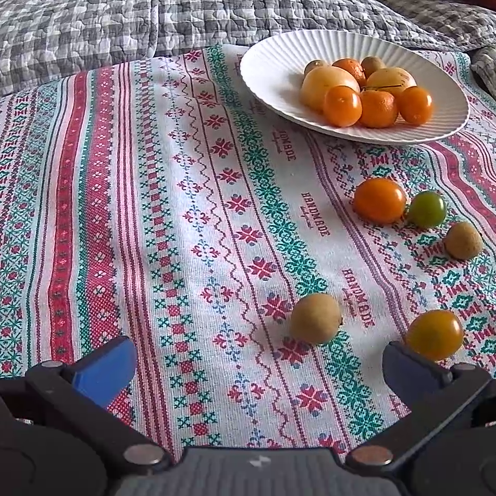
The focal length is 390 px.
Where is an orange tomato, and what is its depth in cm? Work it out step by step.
Location: (379, 199)
Edges: (353, 196), (406, 207)
Size in pixels = √((406 - 353)² + (207 - 196)²) = 54 px
Physical size ≈ 3.7 cm
Depth = focal length · physical size / size in pixels = 390 · 3.7 / 54 = 26.7 cm
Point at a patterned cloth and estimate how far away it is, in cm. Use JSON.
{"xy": [166, 208], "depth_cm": 24.8}
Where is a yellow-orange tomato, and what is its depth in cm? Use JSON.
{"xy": [434, 335], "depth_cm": 18.6}
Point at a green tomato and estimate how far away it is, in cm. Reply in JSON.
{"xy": [427, 208], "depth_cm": 24.8}
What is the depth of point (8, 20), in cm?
36.2
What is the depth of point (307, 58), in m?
0.36
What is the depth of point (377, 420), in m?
0.18
